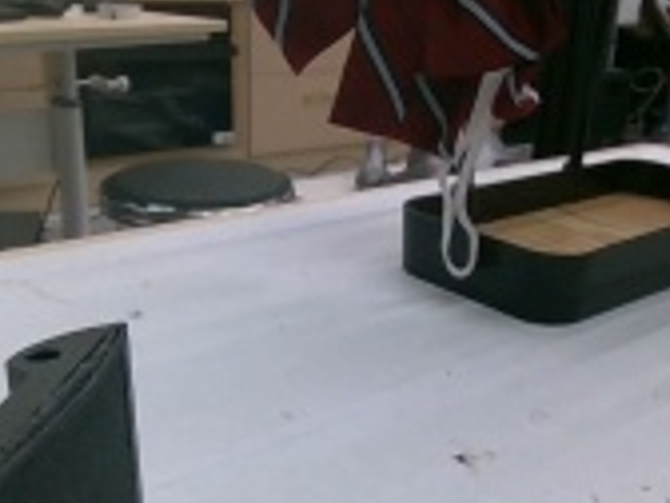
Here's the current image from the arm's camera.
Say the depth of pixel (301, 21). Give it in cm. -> Approx. 37.5 centimetres.
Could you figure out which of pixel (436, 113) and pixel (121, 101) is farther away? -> Pixel (121, 101).
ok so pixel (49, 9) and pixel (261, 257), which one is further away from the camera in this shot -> Pixel (49, 9).
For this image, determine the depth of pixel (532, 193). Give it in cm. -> Approx. 46.6 centimetres.
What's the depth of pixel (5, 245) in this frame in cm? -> Approx. 226.9 centimetres.
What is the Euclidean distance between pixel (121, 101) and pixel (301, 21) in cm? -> Approx. 260.1 centimetres.
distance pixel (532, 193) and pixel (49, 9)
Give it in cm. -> Approx. 147.8 centimetres.
